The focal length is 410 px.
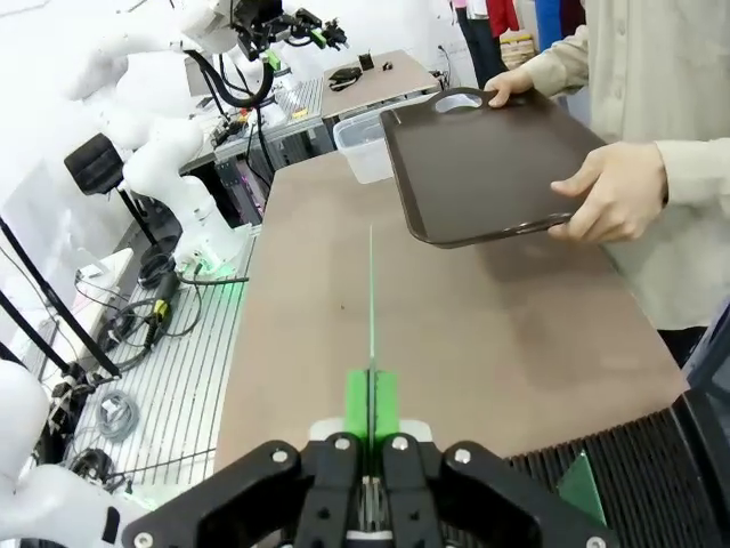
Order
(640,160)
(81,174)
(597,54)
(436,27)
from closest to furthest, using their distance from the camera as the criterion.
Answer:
(640,160) → (597,54) → (81,174) → (436,27)

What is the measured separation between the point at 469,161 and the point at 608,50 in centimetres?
26.7

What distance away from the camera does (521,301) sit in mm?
533

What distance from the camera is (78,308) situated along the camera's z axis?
1.070 meters

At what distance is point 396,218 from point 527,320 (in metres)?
0.345

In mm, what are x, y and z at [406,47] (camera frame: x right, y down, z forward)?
(320, -1847, 2779)

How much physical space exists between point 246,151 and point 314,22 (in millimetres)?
1400

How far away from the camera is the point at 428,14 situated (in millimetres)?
2606

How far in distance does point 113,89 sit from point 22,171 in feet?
6.848

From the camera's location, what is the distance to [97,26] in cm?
65.0

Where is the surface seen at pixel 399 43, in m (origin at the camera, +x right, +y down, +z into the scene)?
(0.266, -1.865, 2.757)

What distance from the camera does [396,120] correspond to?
2.177 feet

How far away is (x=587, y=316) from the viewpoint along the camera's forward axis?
1.572 ft

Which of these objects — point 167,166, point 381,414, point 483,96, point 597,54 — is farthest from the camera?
point 167,166

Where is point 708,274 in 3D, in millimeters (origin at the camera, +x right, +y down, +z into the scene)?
(493, -16, 435)

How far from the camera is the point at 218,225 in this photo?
1028mm

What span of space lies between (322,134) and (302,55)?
4.088ft

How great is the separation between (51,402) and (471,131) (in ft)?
3.776

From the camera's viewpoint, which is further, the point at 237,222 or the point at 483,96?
the point at 237,222

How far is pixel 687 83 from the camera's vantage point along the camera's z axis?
321 mm

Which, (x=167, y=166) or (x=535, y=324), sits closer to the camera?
(x=535, y=324)

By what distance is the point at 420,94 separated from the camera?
170.7 centimetres

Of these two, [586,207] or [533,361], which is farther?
[533,361]
